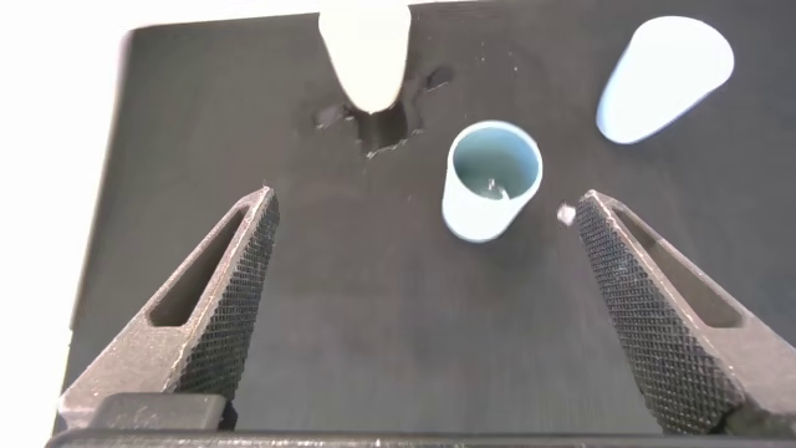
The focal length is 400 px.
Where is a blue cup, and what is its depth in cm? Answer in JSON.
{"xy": [663, 76], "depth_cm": 32.4}
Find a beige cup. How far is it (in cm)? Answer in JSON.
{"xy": [365, 50], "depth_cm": 36.9}
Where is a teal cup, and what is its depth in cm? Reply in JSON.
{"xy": [493, 178], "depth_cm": 39.6}
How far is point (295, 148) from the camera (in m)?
0.435
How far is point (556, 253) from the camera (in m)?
0.375
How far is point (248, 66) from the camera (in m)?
0.481
